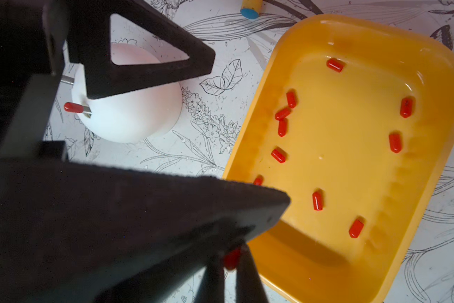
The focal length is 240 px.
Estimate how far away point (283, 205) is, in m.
0.08
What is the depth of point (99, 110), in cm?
25.8
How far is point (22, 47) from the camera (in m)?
0.07
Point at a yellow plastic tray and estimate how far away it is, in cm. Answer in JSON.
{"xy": [330, 271], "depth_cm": 26.0}
